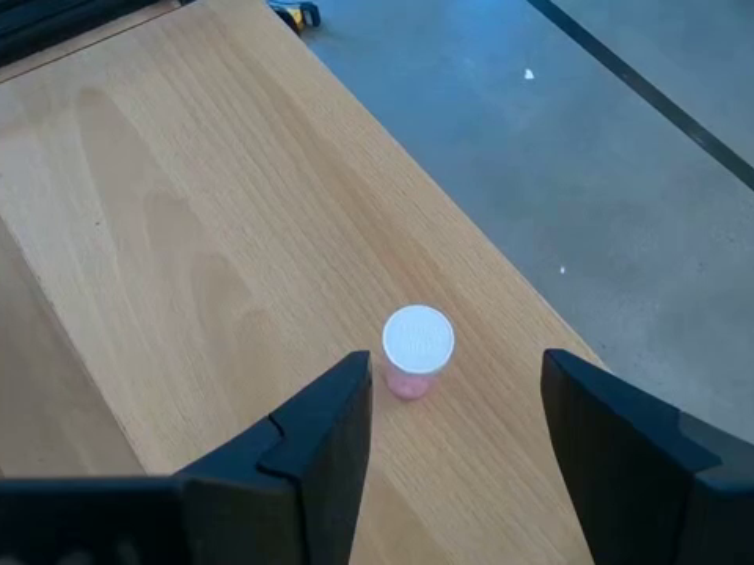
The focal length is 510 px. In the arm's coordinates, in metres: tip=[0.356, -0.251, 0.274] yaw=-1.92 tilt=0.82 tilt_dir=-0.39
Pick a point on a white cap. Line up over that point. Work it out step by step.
White cap: pixel (418, 338)
Going straight down, the gripper lands at: (426, 456)
Offset right in the image ≈ -0.007 m
Offset up in the image ≈ 0.033 m
Image right, in the arm's axes = (cos(yaw), sin(yaw)) = (cos(-1.92), sin(-1.92)) = (-0.342, -0.940)
Image up, in the arm's axes = (-sin(yaw), cos(yaw)) = (0.940, -0.342)
Move = offset right × image right + offset up × image up = -0.007 × (-0.342, -0.940) + 0.033 × (0.940, -0.342) = (0.033, -0.005) m
Target = tip + move = (0.356, -0.251) + (0.033, -0.005) = (0.389, -0.256) m
Length of the move = √(0.033² + (-0.005)²) = 0.033 m
Already lined up (within 0.02 m)? 0.033 ≥ 0.02, so no
